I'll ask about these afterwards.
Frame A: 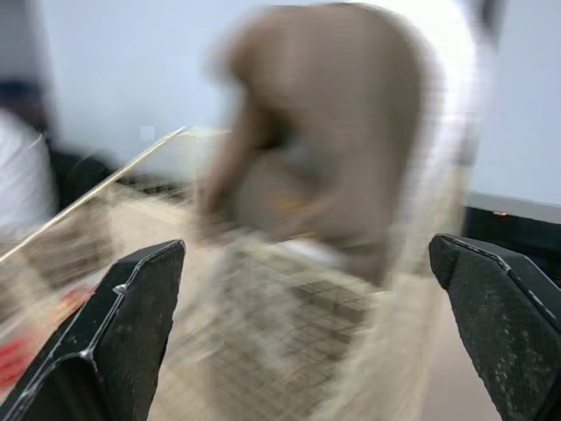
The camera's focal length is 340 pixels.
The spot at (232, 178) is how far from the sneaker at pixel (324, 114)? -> 0.059 meters.
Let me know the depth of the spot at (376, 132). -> 0.132 meters.
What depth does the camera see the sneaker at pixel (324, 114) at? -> 0.131 meters.
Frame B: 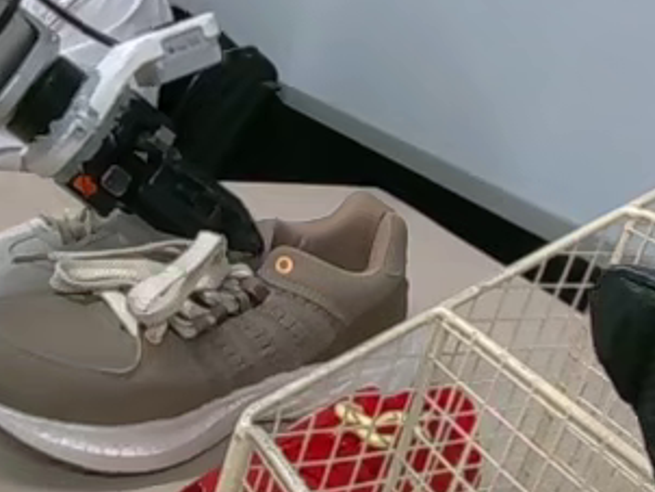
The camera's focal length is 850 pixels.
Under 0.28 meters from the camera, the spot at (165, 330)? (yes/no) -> No.
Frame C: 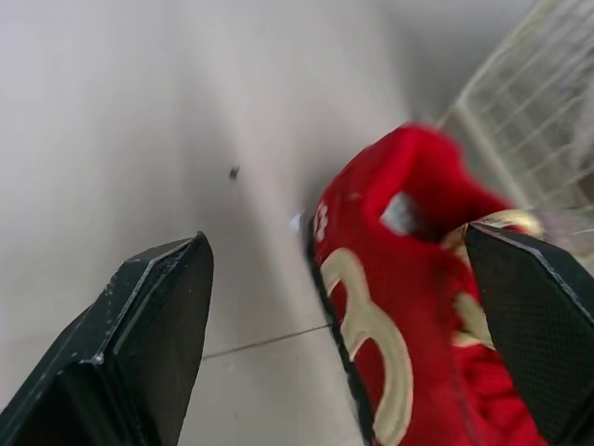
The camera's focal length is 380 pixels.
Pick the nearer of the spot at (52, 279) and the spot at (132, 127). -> The spot at (52, 279).
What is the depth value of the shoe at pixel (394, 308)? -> 0.128 meters.
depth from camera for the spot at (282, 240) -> 0.165 meters.
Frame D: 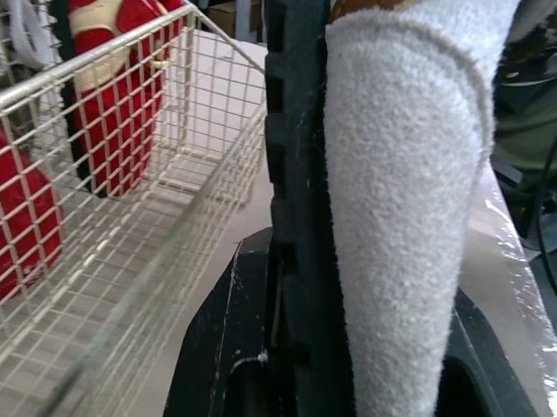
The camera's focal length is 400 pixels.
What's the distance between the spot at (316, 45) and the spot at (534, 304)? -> 0.331 meters.
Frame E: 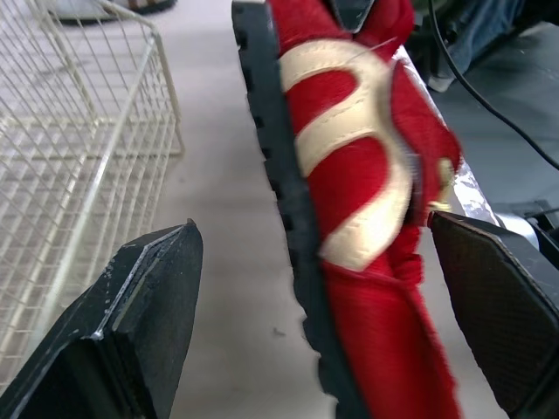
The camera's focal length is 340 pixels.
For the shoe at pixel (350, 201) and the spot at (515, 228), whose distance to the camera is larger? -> The spot at (515, 228).
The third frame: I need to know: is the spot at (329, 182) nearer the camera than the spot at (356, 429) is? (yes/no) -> No.
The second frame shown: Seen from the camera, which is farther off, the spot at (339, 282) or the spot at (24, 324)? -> The spot at (339, 282).
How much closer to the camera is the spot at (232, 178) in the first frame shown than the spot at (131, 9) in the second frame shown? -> 0.691 meters.
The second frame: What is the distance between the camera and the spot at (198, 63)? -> 0.427 meters.
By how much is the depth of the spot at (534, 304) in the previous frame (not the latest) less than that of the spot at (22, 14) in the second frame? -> 0.067 meters.
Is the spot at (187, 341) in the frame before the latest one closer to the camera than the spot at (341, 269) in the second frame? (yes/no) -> Yes.
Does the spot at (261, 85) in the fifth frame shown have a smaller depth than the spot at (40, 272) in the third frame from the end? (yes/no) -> Yes.
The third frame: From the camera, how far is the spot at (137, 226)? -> 0.146 meters.
